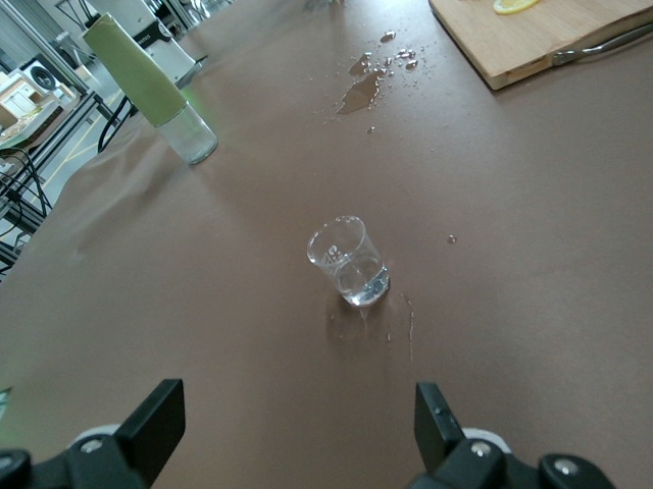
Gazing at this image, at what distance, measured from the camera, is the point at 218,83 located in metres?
0.928

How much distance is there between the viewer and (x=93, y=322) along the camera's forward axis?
1.647 ft

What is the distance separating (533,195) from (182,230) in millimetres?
437

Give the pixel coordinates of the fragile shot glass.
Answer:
(349,261)

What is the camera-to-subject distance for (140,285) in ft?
1.660

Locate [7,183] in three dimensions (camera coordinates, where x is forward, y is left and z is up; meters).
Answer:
(1.400, 1.151, 0.224)

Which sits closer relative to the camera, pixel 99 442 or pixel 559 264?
pixel 99 442

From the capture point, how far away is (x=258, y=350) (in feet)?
1.129

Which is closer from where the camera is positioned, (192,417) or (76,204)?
(192,417)

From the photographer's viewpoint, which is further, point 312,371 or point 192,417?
point 192,417

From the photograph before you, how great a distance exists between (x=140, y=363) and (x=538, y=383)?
367 mm

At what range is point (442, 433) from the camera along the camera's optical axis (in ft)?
0.351

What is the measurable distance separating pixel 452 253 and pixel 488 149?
125mm

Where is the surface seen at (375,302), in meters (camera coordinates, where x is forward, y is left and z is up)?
(0.320, -0.038, -0.045)

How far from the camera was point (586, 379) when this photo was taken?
22.0 cm

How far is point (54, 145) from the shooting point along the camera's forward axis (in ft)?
5.300

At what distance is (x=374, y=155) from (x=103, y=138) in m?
0.965

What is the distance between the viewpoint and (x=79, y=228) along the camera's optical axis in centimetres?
73.3
